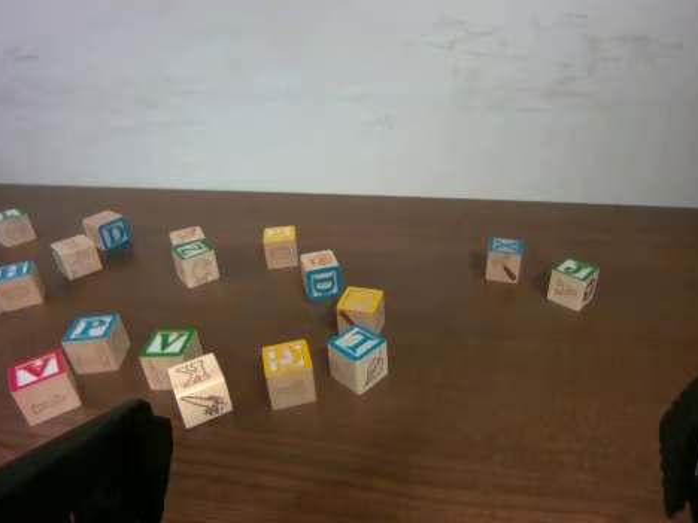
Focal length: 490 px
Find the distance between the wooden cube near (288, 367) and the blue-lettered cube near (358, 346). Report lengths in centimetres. 4.9 cm
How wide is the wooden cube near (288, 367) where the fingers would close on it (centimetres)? 3.0 cm
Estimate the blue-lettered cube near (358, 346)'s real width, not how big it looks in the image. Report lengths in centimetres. 4.4 cm
